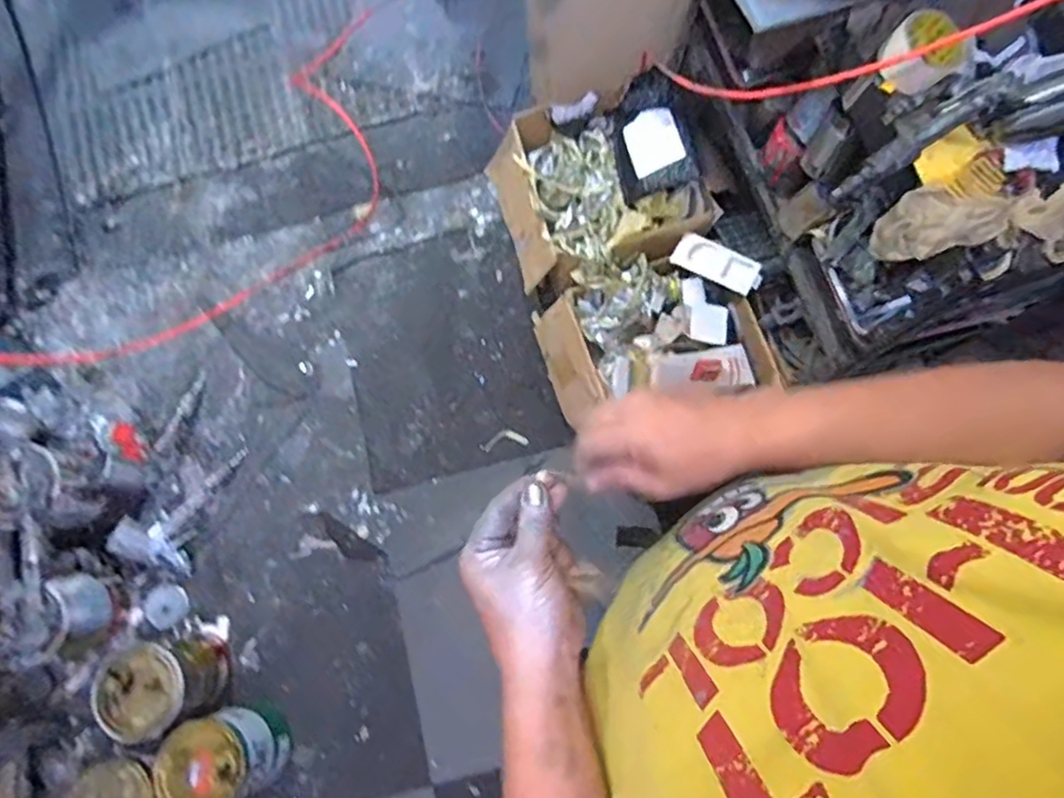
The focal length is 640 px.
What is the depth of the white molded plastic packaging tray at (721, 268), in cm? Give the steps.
Opposite edges: (676, 244), (760, 283)
Actual size ≈ 18.5 cm
Size in pixels = √((760 − 676)² + (283 − 244)²) = 93 px
Depth = focal length × actual size / size in pixels = 640 × 18.5 / 93 = 127.3 cm
